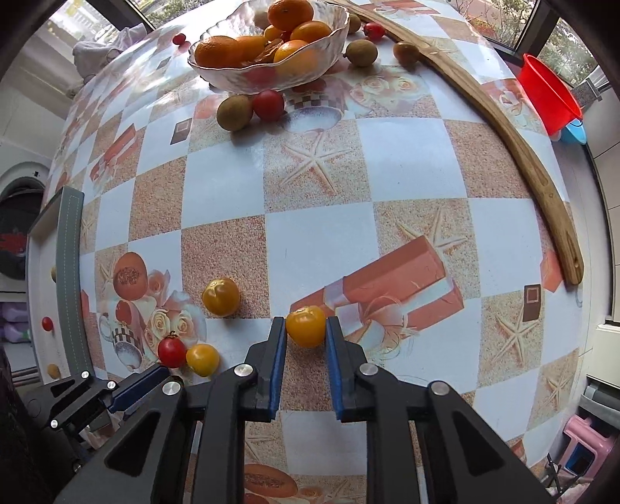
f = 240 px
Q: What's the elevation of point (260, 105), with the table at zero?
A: 17mm
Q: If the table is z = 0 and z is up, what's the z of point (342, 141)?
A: 0mm
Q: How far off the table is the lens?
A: 137mm
